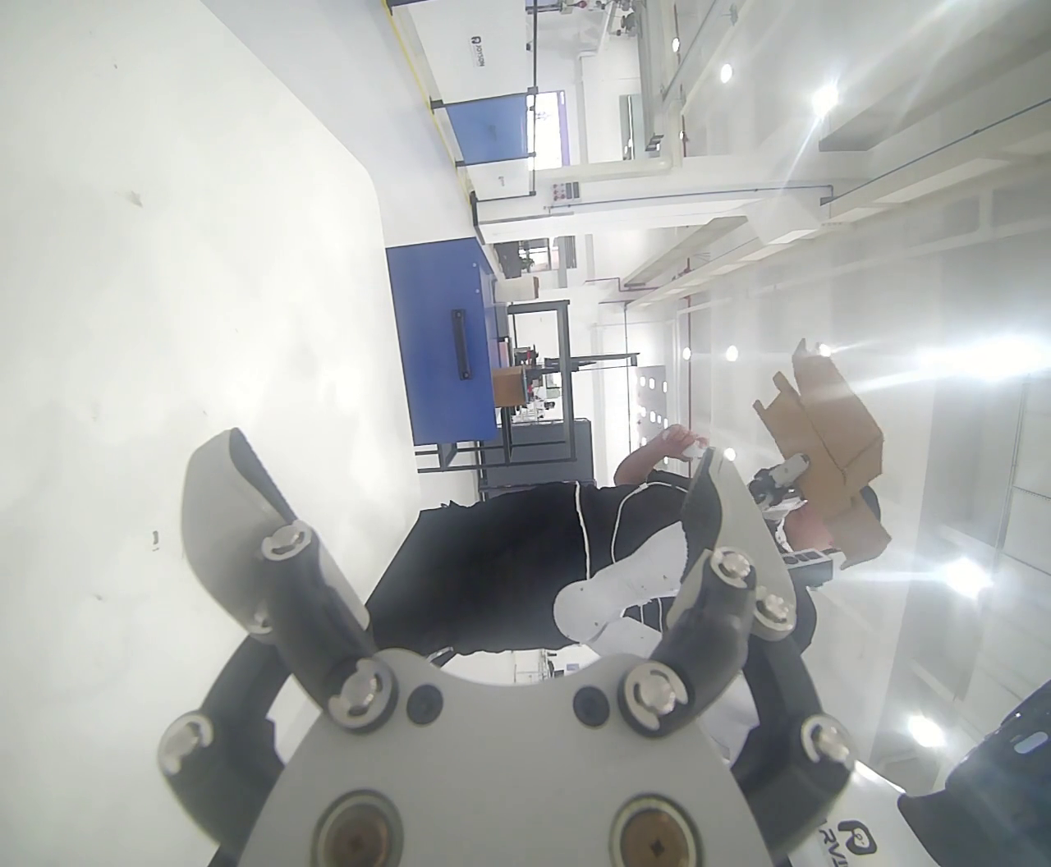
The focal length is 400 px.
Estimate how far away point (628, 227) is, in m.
6.054
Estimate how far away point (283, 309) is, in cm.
37.6
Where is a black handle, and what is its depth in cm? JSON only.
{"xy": [457, 314], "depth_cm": 76.3}
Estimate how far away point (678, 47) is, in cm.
481.8
